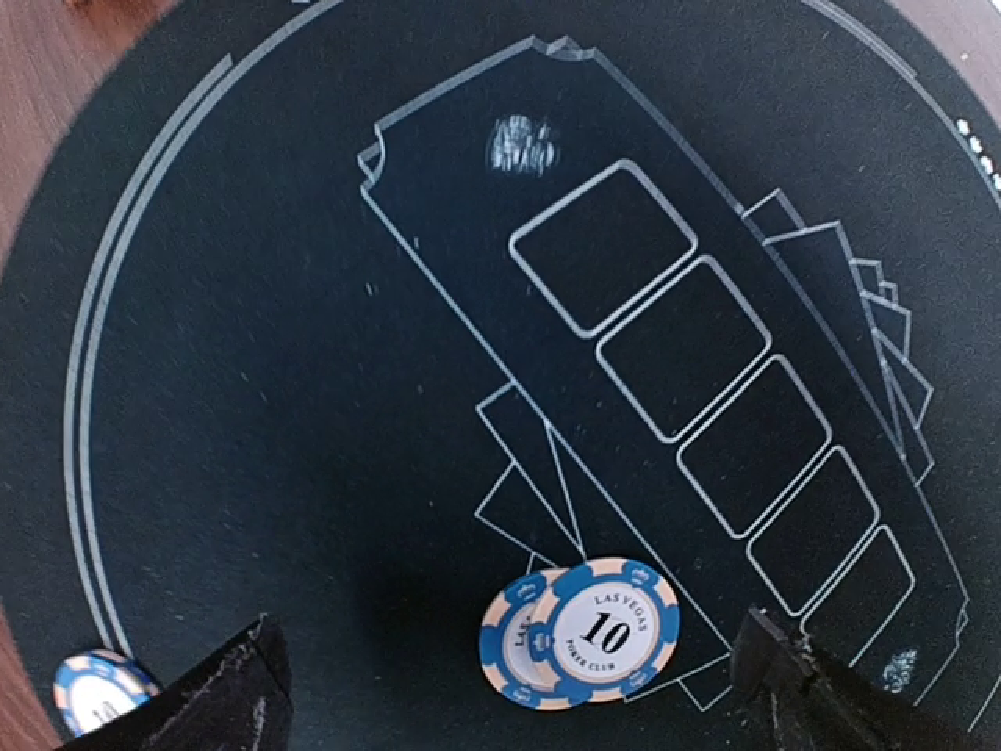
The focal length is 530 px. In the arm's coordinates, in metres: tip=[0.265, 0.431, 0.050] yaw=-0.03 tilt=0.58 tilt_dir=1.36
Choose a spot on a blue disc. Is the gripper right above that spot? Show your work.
Blue disc: pixel (606, 621)
Spot straight below the gripper: (502, 611)
Error right in the image ~ 0.026 m
Error up in the image ~ -0.004 m
Image right, in the arm's axes = (cos(yaw), sin(yaw)) = (cos(-0.03), sin(-0.03)) = (1.000, -0.030)
Image up, in the arm's axes = (-sin(yaw), cos(yaw)) = (0.030, 1.000)
Move = error right * image right + error up * image up = 0.026 * (1.000, -0.030) + (-0.004) * (0.030, 1.000) = (0.026, -0.005) m
New position = tip + move = (0.265, 0.431) + (0.026, -0.005) = (0.291, 0.426) m
Distance to move = sqrt(0.026**2 + (-0.005)**2) = 0.026 m
Lined up (within 0.02 m)? 0.026 >= 0.02, so no
